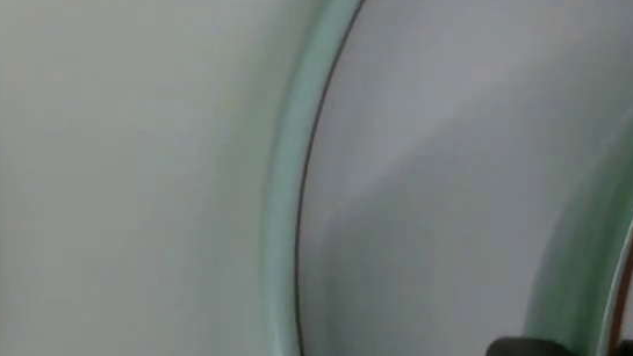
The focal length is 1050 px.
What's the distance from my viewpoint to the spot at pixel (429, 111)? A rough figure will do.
About 19 cm
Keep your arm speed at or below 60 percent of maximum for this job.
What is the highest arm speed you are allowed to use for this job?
The highest allowed arm speed is 60 percent of maximum.
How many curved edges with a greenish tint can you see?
I can see two of them.
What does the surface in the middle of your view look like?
Plain, smooth and pale grey
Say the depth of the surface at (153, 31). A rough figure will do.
About 18 cm
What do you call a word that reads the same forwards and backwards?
A palindrome
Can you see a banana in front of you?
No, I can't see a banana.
